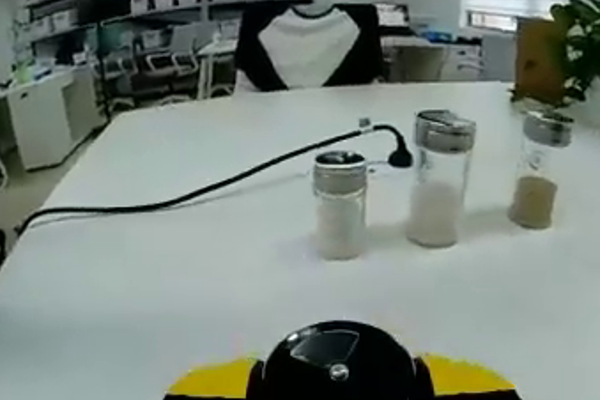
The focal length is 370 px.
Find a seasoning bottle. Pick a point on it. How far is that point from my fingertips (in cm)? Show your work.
Where the fingertips would meet: at (336, 340), depth ≈ 12.4 cm
Seasoning bottle: at (443, 137), depth ≈ 30.3 cm
Ahead = object depth - fingertip depth = 30.3 - 12.4 = 17.9 cm
Right of the fingertips ≈ 8.6 cm
Down from the fingertips ≈ -10.1 cm
Total distance = √(ahead² + right² + down²) = √(17.9² + 8.6² + (-10.1)²) = 22.3 cm
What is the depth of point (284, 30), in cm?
110.5
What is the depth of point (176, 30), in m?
3.81
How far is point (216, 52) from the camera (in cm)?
279.9
